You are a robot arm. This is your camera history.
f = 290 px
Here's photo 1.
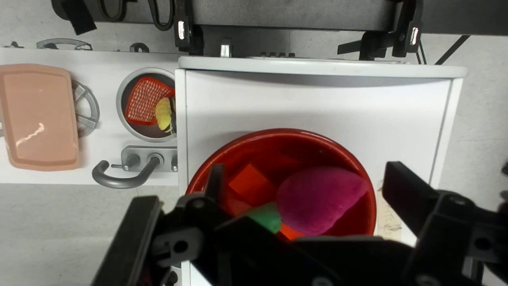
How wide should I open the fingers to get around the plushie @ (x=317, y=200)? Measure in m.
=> Just about 0.066 m.
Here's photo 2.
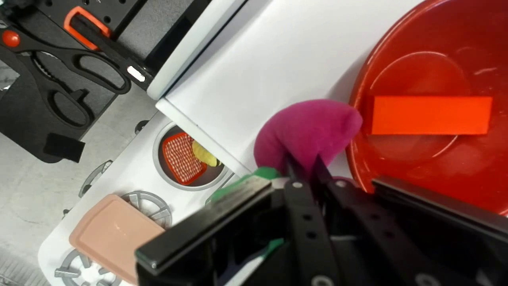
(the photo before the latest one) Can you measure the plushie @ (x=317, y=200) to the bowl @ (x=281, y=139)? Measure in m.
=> Roughly 0.055 m in a straight line.
